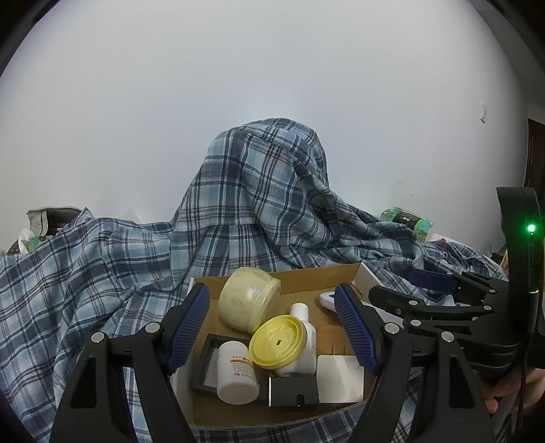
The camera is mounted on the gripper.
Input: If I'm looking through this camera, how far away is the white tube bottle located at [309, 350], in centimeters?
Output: I'd say 16.3 centimeters.
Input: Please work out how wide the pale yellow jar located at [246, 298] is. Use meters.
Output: About 0.050 meters, judging by the image.
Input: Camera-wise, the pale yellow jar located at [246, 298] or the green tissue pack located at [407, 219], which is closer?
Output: The pale yellow jar is closest.
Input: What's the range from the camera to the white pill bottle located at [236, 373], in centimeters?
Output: Around 13.1 centimeters.
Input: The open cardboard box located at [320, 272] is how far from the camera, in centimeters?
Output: That's 27.9 centimeters.
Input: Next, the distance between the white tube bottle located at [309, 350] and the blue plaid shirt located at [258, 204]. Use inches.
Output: They're about 7.2 inches apart.
